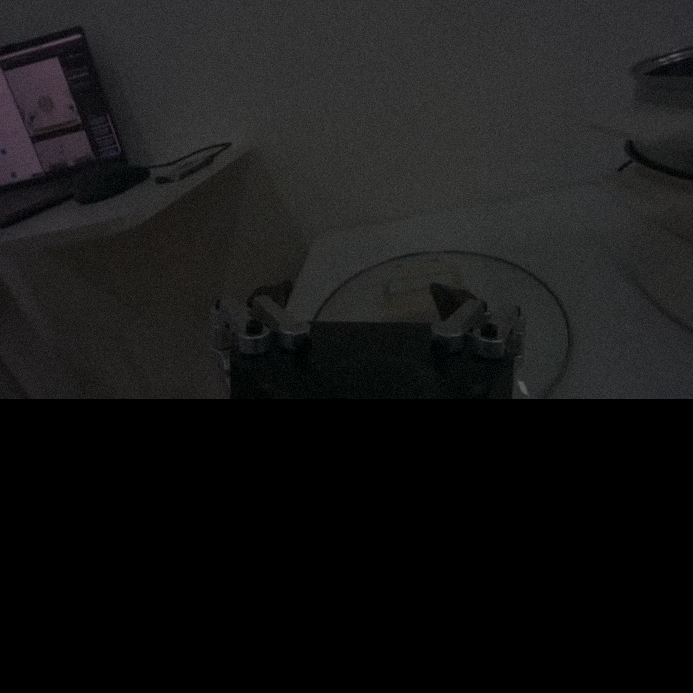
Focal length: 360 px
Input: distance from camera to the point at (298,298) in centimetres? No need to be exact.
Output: 51
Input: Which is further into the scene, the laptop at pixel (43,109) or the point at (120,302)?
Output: point at (120,302)
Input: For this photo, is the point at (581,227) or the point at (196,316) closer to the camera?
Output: point at (581,227)
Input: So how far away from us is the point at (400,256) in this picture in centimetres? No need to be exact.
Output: 54
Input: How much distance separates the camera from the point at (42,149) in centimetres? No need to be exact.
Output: 64
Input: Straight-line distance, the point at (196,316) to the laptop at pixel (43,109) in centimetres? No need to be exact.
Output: 50
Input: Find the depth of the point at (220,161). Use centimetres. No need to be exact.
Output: 53
